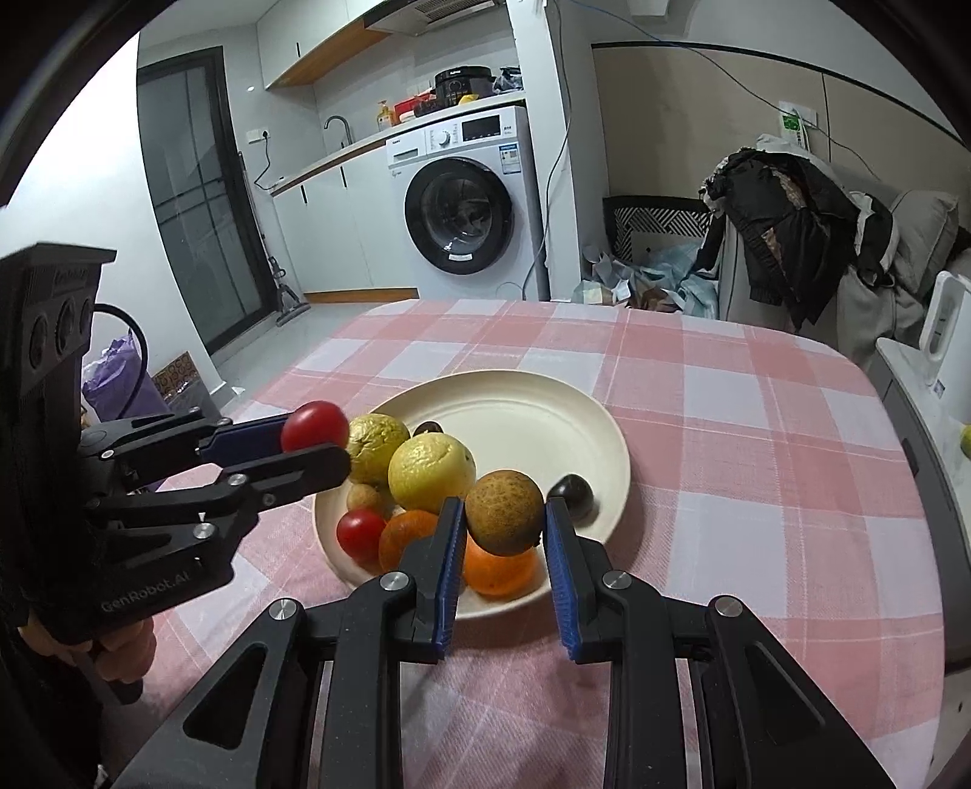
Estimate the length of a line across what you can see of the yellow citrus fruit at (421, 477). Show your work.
Actual span ≈ 5.0 cm
Edges: (393, 497), (466, 447)
Apparent span = √((466 − 393)² + (497 − 447)²) = 88 px
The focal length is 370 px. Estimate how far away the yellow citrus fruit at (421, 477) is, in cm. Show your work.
Depth = focal length × actual span ÷ apparent span = 370 × 5.0 ÷ 88 = 21.0 cm
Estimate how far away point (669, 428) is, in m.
0.253
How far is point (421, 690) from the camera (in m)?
0.141
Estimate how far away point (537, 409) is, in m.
0.274
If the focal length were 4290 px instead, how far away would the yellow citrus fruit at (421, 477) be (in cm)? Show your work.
Depth = focal length × actual span ÷ apparent span = 4290 × 5.0 ÷ 88 = 243.8 cm
